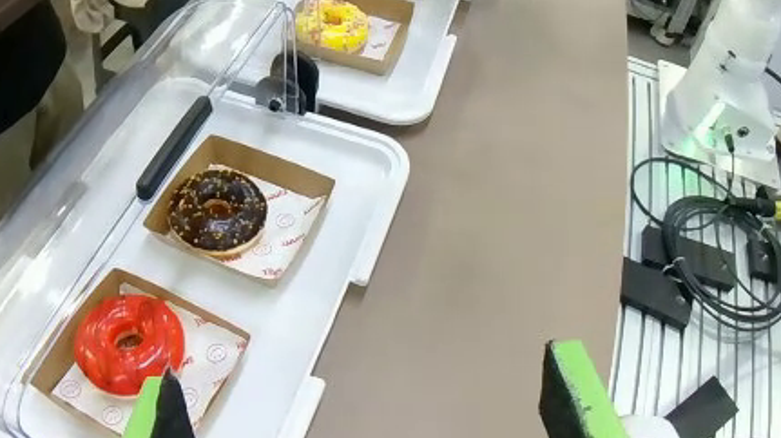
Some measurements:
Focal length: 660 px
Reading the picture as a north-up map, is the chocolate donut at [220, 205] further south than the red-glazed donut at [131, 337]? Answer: no
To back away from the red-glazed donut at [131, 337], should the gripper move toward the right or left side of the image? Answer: right
